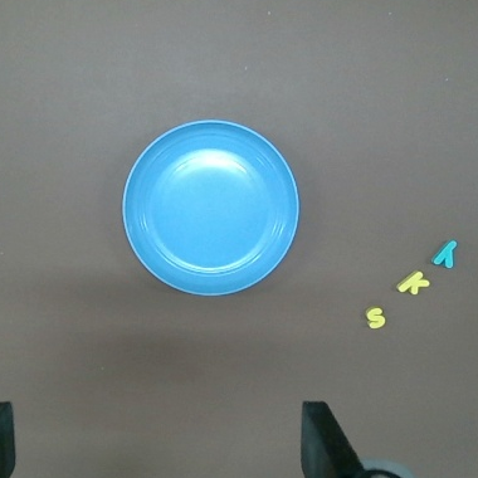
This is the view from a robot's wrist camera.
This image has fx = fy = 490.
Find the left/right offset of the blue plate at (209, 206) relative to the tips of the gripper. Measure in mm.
Close to 32 mm to the right.
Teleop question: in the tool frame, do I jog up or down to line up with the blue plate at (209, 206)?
It's up.
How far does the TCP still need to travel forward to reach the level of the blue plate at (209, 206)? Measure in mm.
I'd say 406 mm.
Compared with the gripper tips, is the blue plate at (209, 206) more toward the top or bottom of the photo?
The blue plate at (209, 206) is closer to the top edge than the gripper tips.
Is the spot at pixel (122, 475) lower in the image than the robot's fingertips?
Yes.
